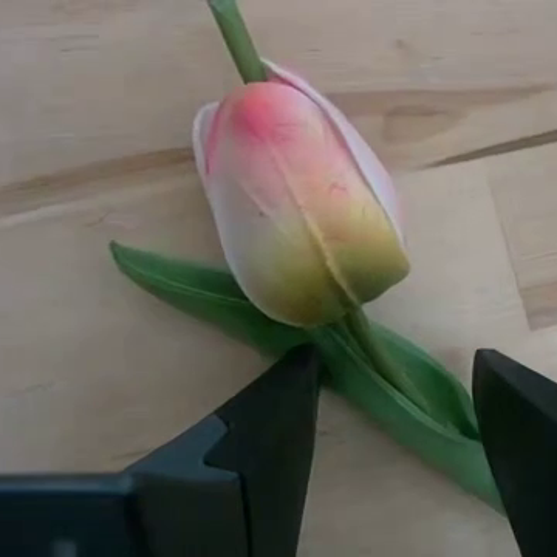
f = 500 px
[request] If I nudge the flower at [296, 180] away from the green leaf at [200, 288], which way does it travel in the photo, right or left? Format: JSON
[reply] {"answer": "right"}
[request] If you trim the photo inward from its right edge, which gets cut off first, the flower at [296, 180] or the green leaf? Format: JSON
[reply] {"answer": "the flower"}
